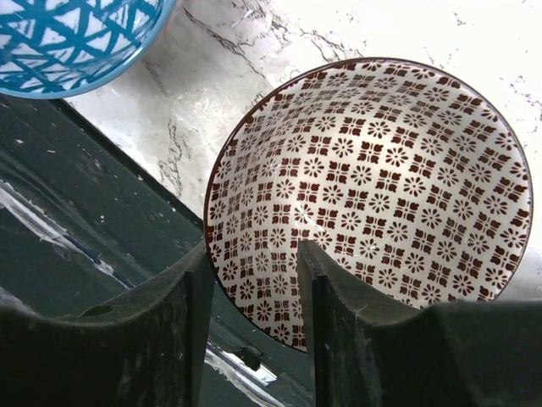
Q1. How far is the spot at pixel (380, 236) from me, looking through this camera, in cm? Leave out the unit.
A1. 16.7

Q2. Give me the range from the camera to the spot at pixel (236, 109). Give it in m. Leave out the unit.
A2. 0.167

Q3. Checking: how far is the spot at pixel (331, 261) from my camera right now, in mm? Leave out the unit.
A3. 112

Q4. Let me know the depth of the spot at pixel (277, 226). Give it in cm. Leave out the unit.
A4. 16.4

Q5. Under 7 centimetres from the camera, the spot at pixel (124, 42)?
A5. No

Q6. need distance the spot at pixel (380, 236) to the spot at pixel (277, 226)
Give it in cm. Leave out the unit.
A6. 5.2

